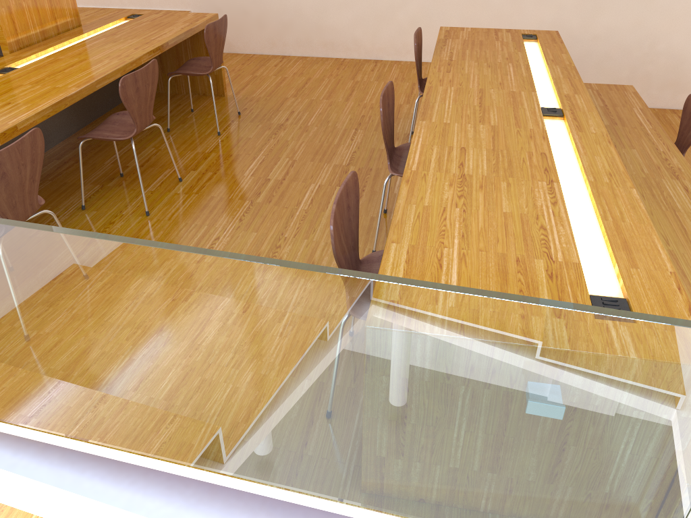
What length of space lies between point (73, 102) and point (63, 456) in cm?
166

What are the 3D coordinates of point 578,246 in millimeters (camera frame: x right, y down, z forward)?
(661, -35, 1696)

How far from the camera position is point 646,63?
17.0 ft

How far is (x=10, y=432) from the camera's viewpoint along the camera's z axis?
76.1 inches

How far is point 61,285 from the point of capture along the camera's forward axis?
150 cm

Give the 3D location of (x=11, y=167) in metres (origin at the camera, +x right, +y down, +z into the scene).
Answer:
(-1.16, -0.32, 2.07)

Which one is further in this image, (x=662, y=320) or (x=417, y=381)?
(x=417, y=381)

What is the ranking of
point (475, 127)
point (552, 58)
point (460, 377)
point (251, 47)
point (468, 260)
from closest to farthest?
point (460, 377), point (468, 260), point (475, 127), point (552, 58), point (251, 47)

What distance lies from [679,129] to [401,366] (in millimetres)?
3073

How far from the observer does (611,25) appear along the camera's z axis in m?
5.08

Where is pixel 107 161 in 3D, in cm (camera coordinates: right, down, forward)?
(-145, -59, 364)

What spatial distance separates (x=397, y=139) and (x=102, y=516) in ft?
9.17

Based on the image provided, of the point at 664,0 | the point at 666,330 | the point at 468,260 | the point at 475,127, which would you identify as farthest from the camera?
the point at 664,0

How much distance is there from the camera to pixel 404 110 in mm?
4390

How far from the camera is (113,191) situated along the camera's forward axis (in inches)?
130

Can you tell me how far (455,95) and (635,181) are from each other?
0.90 meters

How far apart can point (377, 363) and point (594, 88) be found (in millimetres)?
3237

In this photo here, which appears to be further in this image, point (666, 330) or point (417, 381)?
point (417, 381)

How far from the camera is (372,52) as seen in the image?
5.56 meters

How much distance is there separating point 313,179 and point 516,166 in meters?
1.53

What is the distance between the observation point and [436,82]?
116 inches

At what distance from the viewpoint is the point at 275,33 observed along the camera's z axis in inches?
222

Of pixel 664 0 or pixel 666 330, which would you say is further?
pixel 664 0
